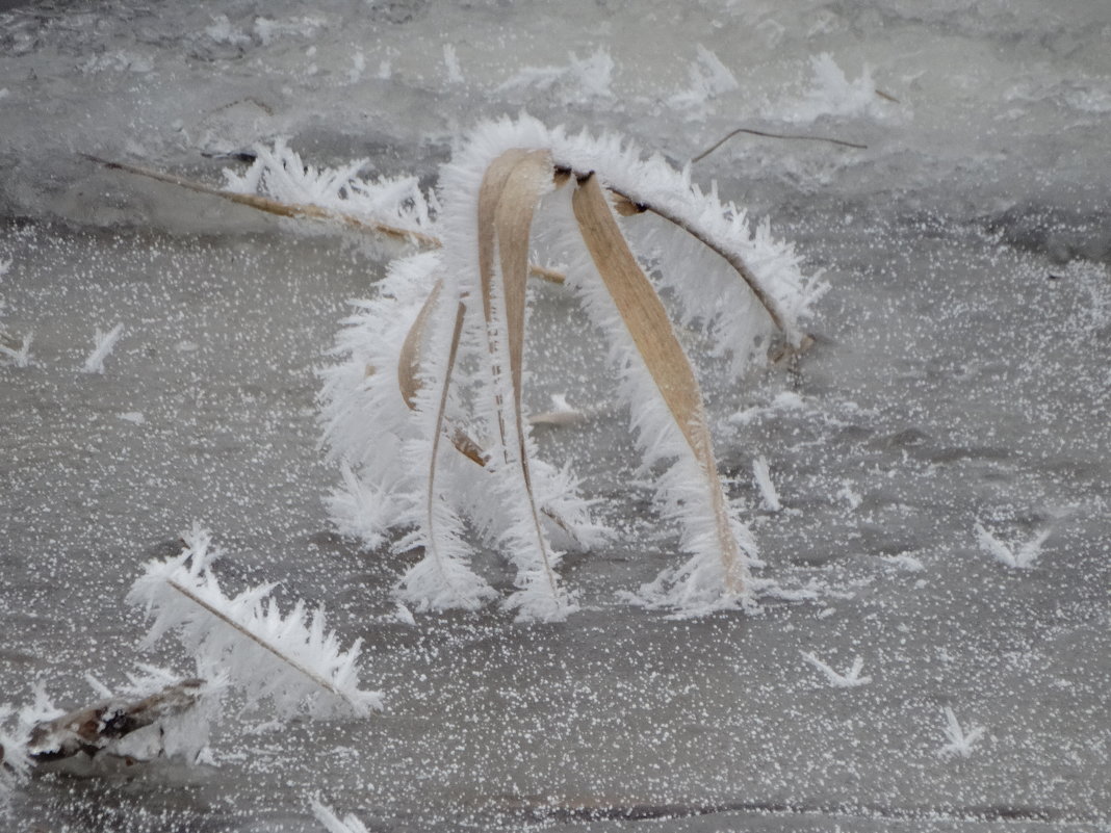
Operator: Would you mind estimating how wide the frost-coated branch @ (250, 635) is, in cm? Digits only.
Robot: 3.5
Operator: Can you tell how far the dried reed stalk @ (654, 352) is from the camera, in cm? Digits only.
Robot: 67.3
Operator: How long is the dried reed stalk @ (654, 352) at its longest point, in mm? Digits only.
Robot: 163
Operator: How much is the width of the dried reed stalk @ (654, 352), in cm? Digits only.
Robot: 1.4
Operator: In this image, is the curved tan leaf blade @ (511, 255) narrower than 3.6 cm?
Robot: yes
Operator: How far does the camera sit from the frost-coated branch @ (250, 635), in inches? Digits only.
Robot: 24.5
